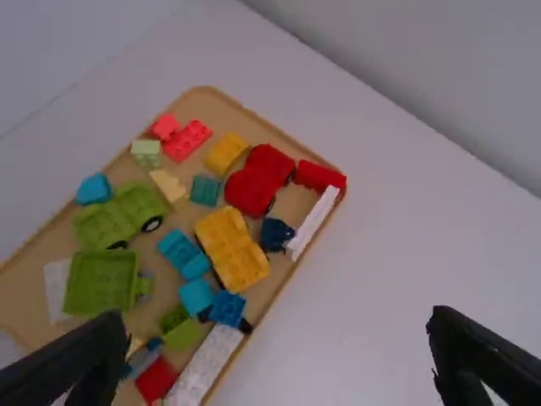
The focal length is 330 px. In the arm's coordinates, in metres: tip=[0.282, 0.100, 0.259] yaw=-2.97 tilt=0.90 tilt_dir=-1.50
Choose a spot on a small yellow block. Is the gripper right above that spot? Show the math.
Small yellow block: at (225, 152)
Where the gripper would land: (245, 350)
Offset right in the image ≈ -0.035 m
Offset up in the image ≈ 0.235 m
Image right, in the arm's axes = (cos(yaw), sin(yaw)) = (cos(-2.97), sin(-2.97)) = (-0.985, -0.171)
Image up, in the arm's axes = (-sin(yaw), cos(yaw)) = (0.171, -0.985)
Move = offset right * image right + offset up * image up = -0.035 * (-0.985, -0.171) + 0.235 * (0.171, -0.985) = (0.075, -0.225) m
Target = tip + move = (0.282, 0.100) + (0.075, -0.225) = (0.357, -0.125) m
Length of the move = sqrt(0.075^2 + (-0.225)^2) = 0.237 m
Lined up (within 0.02 m)? 0.237 >= 0.02, so no
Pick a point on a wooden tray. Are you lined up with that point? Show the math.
Wooden tray: at (291, 205)
Where the gripper would land: (245, 350)
Offset right in the image ≈ 0.054 m
Offset up in the image ≈ 0.174 m
Image right, in the arm's axes = (cos(yaw), sin(yaw)) = (cos(-2.97), sin(-2.97)) = (-0.985, -0.171)
Image up, in the arm's axes = (-sin(yaw), cos(yaw)) = (0.171, -0.985)
Move = offset right * image right + offset up * image up = 0.054 * (-0.985, -0.171) + 0.174 * (0.171, -0.985) = (-0.023, -0.181) m
Target = tip + move = (0.282, 0.100) + (-0.023, -0.181) = (0.259, -0.081) m
Length of the move = sqrt((-0.023)^2 + (-0.181)^2) = 0.182 m
Lined up (within 0.02 m)? 0.182 >= 0.02, so no
